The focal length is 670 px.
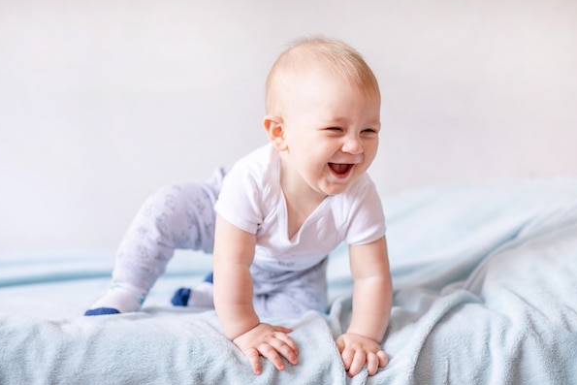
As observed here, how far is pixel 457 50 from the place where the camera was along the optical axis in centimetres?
201

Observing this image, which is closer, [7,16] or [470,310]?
[470,310]

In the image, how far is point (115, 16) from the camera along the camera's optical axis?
185cm

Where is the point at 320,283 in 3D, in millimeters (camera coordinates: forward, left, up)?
(1277, -61, -174)

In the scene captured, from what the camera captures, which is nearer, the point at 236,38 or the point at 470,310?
the point at 470,310

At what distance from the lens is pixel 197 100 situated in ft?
6.25

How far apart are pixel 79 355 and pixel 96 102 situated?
1.10m

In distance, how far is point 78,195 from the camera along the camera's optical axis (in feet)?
6.12

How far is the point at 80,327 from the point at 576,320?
75 centimetres

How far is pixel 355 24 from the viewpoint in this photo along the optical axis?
196cm

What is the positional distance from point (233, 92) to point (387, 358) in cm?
112

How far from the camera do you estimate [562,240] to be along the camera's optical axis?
1.23 meters

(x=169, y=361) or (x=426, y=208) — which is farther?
(x=426, y=208)

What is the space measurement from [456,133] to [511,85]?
0.74 ft

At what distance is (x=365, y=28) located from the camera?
1.97 metres

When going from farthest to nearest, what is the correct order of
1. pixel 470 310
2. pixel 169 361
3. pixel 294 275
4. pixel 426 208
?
pixel 426 208 > pixel 294 275 > pixel 470 310 > pixel 169 361

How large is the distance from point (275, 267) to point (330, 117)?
0.38m

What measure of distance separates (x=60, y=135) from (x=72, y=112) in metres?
0.07

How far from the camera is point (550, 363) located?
99cm

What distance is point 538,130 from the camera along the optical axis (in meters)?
2.04

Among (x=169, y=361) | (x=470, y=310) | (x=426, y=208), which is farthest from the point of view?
(x=426, y=208)

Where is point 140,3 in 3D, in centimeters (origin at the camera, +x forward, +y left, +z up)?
(186, 41, 52)

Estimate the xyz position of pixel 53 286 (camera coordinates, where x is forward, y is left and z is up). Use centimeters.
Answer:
(143, 50, -20)
